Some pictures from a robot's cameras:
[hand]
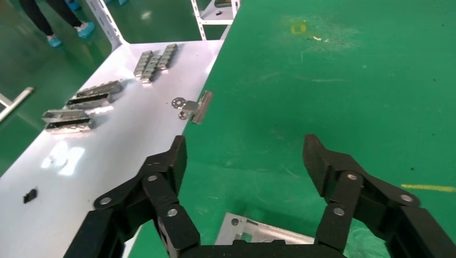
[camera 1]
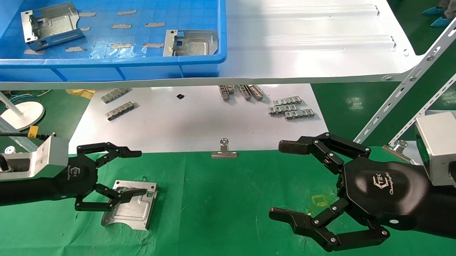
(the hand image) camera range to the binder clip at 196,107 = 40.3 cm
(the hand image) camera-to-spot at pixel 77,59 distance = 258.1 cm
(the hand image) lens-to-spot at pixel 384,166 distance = 29.1 cm
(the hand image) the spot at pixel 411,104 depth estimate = 33.9 cm
